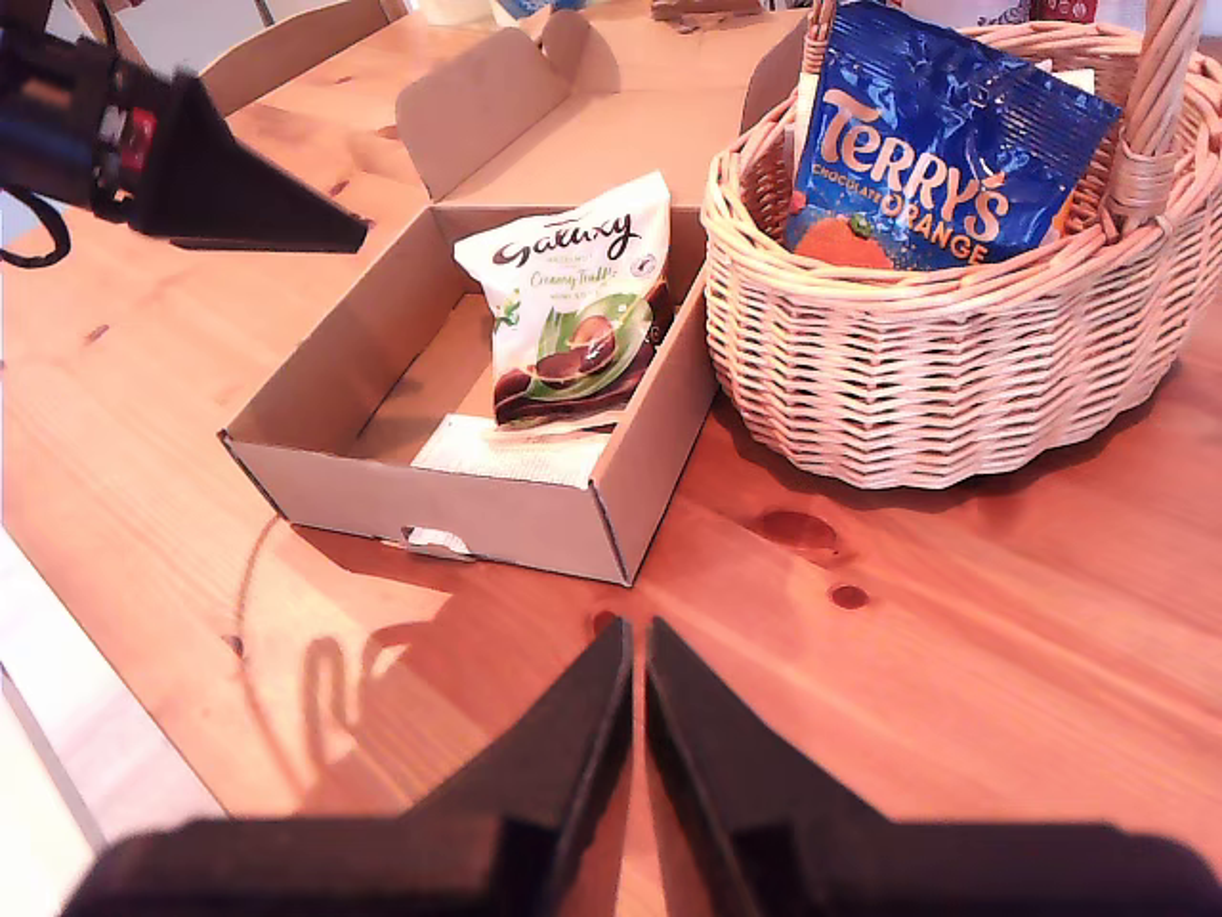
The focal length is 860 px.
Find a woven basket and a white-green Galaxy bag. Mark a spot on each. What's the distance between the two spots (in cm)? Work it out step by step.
Woven basket: pixel (917, 365), depth ≈ 31.8 cm
White-green Galaxy bag: pixel (575, 308), depth ≈ 45.3 cm
Offset across the image ≈ 14.1 cm
Depth offset = 45.3 − 31.8 = 13.5 cm
Straight-line distance = √(offset across the image² + depth offset²) = √(14.1² + 13.5²) = 19.5 cm
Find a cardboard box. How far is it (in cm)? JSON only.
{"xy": [449, 505], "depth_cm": 37.2}
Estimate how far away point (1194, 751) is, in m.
0.286
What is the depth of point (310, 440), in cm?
43.4
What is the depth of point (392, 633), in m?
0.389
